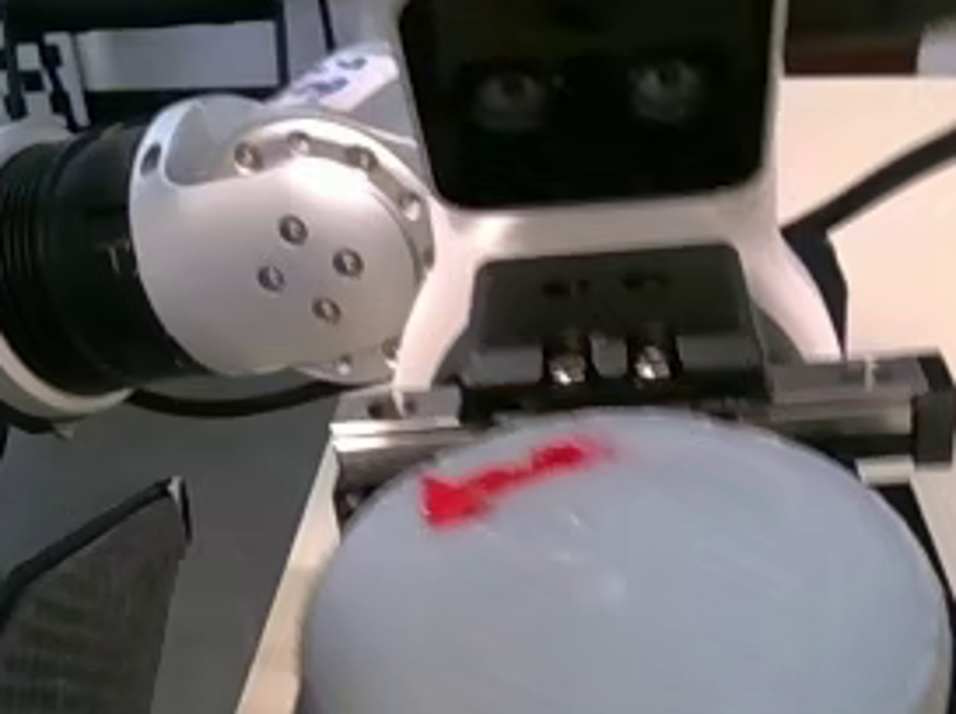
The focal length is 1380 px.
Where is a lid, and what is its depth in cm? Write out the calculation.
Position in the image: (628, 656)
Endpoints: (306, 672), (947, 672)
Size in pixels = 947 - 306 = 641 px
Actual size ~ 4.6 cm
Distance = focal length * actual size / size in pixels = 1380 * 4.6 / 641 = 9.9 cm
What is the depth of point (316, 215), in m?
0.27
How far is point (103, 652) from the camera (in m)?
0.09
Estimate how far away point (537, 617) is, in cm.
9.9
